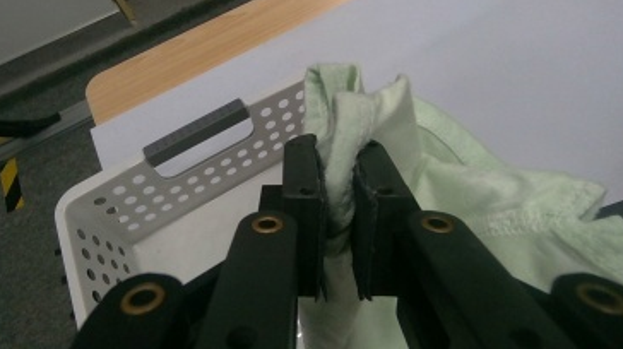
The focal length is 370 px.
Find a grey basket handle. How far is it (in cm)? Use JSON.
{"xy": [197, 130], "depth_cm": 26.0}
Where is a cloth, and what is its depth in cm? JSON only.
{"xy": [341, 170], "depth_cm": 9.2}
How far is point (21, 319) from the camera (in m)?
0.889
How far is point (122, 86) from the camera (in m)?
0.429
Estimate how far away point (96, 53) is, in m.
1.294
